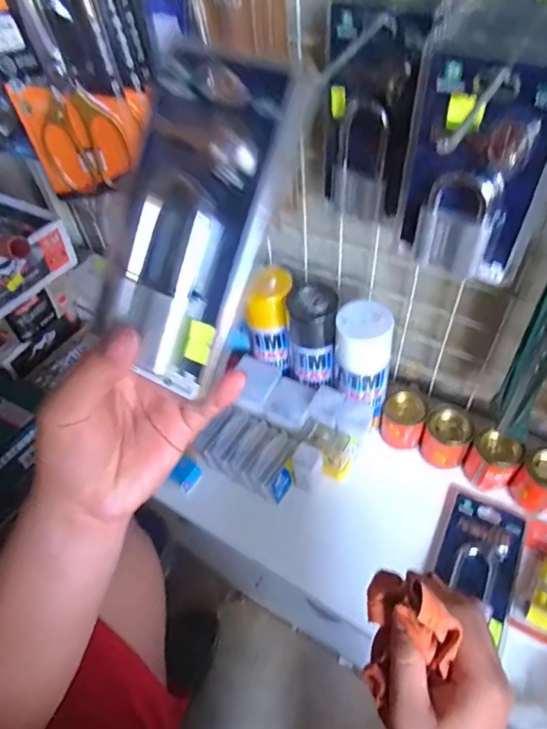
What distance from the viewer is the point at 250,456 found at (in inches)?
23.73

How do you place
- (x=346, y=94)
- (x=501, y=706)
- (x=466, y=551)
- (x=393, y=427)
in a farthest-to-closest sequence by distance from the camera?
(x=393, y=427)
(x=466, y=551)
(x=346, y=94)
(x=501, y=706)

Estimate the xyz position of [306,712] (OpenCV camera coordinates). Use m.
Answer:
(0.055, 0.576, 0.791)

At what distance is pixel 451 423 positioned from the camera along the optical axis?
597mm

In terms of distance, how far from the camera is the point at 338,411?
0.59m

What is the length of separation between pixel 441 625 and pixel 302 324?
336mm

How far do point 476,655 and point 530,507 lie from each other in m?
0.30

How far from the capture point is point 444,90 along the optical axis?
29.1cm

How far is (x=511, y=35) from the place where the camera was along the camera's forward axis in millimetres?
294

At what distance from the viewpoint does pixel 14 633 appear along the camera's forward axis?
12.03 inches

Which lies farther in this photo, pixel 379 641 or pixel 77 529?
pixel 379 641

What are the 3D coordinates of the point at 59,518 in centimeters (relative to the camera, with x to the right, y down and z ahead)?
(-12.6, 9.0, 28.1)

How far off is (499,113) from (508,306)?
0.859 feet

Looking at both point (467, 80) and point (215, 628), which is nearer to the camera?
point (467, 80)

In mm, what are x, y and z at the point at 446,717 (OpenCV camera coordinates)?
(113, 229, 311)

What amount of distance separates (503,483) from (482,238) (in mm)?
384

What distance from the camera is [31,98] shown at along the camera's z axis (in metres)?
0.48

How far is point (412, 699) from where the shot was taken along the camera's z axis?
0.32m

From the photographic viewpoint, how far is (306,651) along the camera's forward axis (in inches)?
33.44

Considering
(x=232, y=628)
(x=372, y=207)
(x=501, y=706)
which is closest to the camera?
(x=501, y=706)

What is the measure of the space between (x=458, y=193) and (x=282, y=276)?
287mm

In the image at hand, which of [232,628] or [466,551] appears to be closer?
[466,551]

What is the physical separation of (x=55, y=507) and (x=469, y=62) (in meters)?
0.35
